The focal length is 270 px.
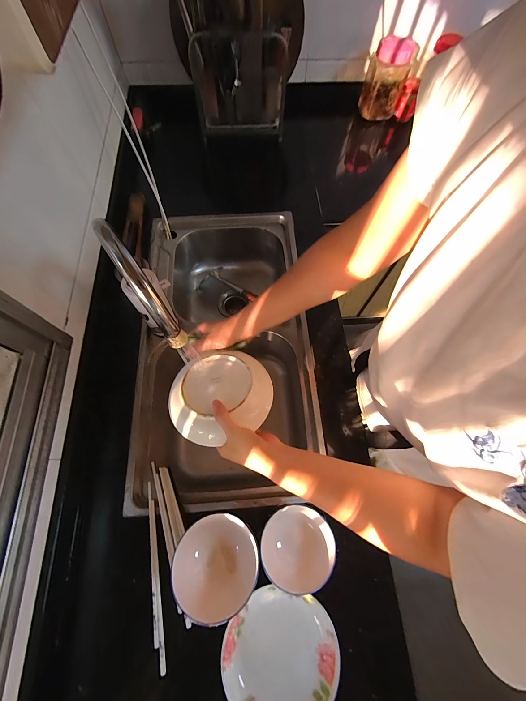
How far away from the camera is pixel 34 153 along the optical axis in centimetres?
51.5

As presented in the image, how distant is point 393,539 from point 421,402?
154mm

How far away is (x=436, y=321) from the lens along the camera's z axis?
0.879 feet

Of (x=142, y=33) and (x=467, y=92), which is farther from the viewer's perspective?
(x=142, y=33)

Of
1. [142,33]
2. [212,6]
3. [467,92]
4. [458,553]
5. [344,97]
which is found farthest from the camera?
[344,97]

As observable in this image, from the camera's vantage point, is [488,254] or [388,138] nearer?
[488,254]

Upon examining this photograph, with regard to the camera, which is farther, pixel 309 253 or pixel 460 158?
pixel 309 253

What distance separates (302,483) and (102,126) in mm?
936

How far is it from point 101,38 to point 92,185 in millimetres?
486

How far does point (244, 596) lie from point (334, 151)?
55.55 inches

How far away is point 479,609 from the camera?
0.720 feet

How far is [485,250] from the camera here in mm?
213

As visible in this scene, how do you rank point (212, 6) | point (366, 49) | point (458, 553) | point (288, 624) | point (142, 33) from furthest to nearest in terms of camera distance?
point (366, 49), point (142, 33), point (212, 6), point (288, 624), point (458, 553)

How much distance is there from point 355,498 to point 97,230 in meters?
0.439

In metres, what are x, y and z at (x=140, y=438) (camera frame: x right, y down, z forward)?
(-0.264, 0.190, 0.590)

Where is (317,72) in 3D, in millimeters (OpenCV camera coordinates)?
(180, -917, 906)

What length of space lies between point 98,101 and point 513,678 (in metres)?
1.122

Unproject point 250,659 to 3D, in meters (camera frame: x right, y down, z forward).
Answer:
(-0.020, 0.512, 0.454)

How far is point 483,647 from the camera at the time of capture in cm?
22.0

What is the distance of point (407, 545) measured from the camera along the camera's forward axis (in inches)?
11.48

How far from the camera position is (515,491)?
19.8 cm

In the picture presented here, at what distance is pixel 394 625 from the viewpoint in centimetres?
46.4

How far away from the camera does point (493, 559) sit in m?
0.214
